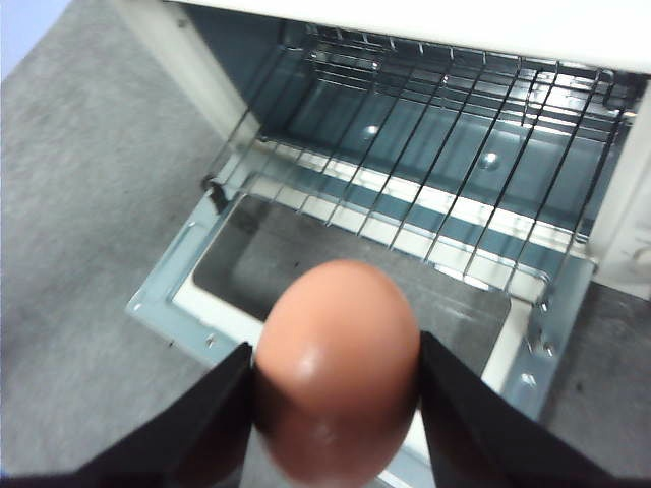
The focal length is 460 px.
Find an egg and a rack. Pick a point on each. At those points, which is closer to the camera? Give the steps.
Egg: pixel (336, 390), depth ≈ 9.8 cm
Rack: pixel (469, 160), depth ≈ 35.0 cm
Compare the depths: 9.8 < 35.0
Closer to the camera: egg
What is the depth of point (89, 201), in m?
0.49
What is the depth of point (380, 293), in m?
0.11
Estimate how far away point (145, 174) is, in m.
0.48
